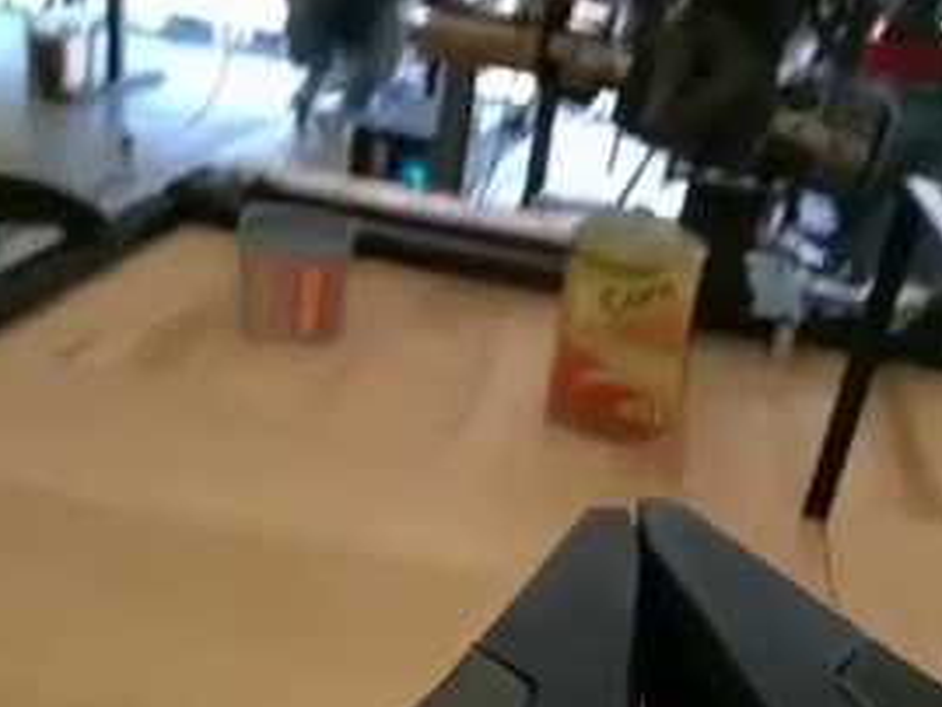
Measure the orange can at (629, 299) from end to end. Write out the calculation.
Actual span ≈ 11.0 cm
Edge pixels: (608, 436), (642, 215)
Span in pixels = √((642 − 608)² + (436 − 215)²) = 224 px
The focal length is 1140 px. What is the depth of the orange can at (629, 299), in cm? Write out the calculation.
Distance from the camera = focal length × actual span ÷ span in pixels = 1140 × 11.0 ÷ 224 = 56.0 cm
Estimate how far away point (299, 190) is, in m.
0.83
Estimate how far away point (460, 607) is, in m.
0.35
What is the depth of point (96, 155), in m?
3.46
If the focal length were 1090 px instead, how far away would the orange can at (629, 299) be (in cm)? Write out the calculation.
Distance from the camera = focal length × actual span ÷ span in pixels = 1090 × 11.0 ÷ 224 = 53.5 cm
